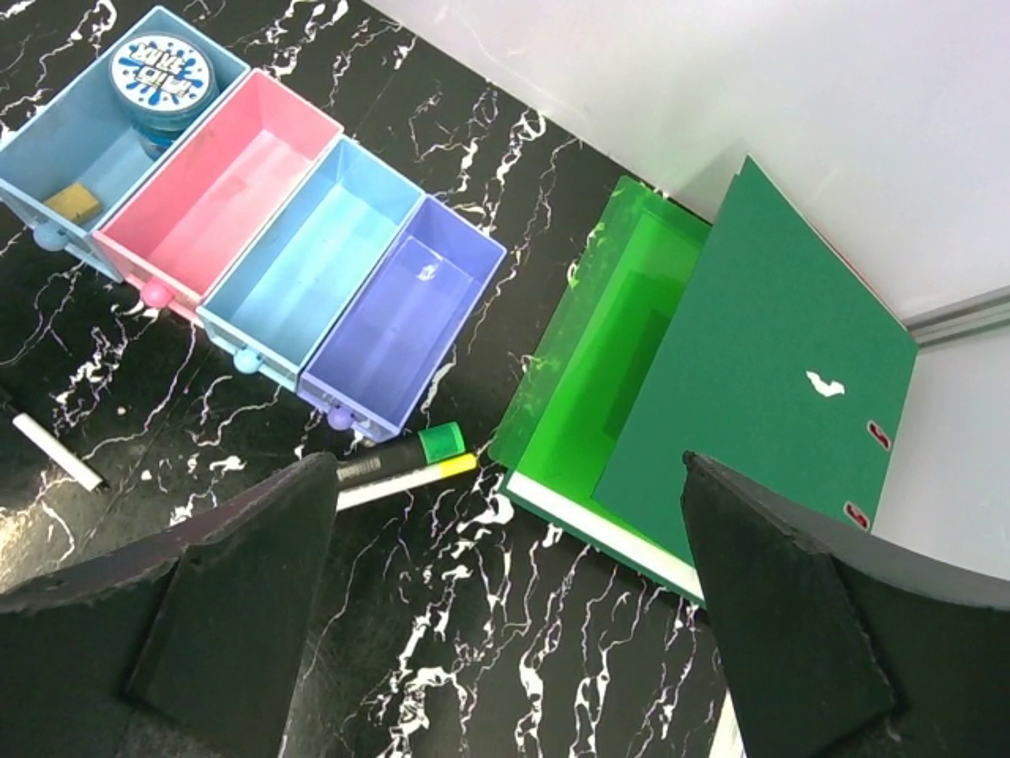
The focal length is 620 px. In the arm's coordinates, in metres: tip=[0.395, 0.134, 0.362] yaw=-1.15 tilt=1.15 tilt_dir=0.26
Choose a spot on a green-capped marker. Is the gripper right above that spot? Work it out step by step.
Green-capped marker: at (393, 455)
Spot straight below the gripper: (362, 520)
Error right in the image ≈ 0.019 m
Error up in the image ≈ 0.048 m
Image right, in the arm's axes = (cos(yaw), sin(yaw)) = (cos(-1.15), sin(-1.15)) = (0.408, -0.913)
Image up, in the arm's axes = (-sin(yaw), cos(yaw)) = (0.913, 0.408)
Move = error right × image right + error up × image up = 0.019 × (0.408, -0.913) + 0.048 × (0.913, 0.408) = (0.052, 0.002) m
Target = tip + move = (0.395, 0.134) + (0.052, 0.002) = (0.447, 0.136) m
Distance to move = √(0.052² + 0.002²) = 0.052 m
Lined up (within 0.02 m)? 0.052 ≥ 0.02, so no
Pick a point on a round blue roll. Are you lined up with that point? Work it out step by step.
Round blue roll: at (161, 75)
Spot straight below the gripper: (362, 520)
Error right in the image ≈ -0.157 m
Error up in the image ≈ 0.288 m
Image right, in the arm's axes = (cos(yaw), sin(yaw)) = (cos(-1.15), sin(-1.15)) = (0.408, -0.913)
Image up, in the arm's axes = (-sin(yaw), cos(yaw)) = (0.913, 0.408)
Move = error right × image right + error up × image up = -0.157 × (0.408, -0.913) + 0.288 × (0.913, 0.408) = (0.199, 0.261) m
Target = tip + move = (0.395, 0.134) + (0.199, 0.261) = (0.594, 0.395) m
Distance to move = √(0.199² + 0.261²) = 0.328 m
Lined up (within 0.02 m)? 0.328 ≥ 0.02, so no
